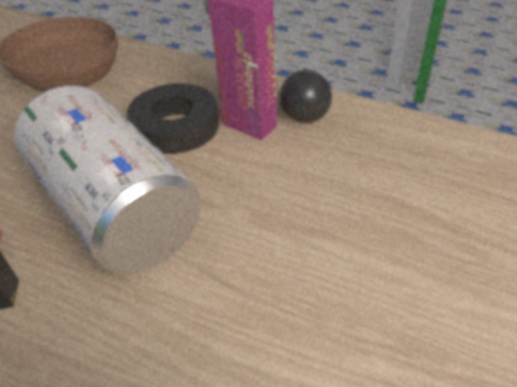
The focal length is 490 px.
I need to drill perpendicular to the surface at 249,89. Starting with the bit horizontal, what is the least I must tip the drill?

Approx. 0 degrees

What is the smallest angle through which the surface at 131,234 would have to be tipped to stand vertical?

Approx. 0 degrees

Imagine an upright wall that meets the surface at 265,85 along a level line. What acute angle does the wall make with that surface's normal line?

Approx. 90 degrees

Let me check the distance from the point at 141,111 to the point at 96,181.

Approx. 13.1 cm

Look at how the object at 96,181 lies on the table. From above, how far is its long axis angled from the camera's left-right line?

Approx. 52 degrees

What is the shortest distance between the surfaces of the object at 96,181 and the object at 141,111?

Approx. 1.2 cm

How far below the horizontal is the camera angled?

Approx. 45 degrees

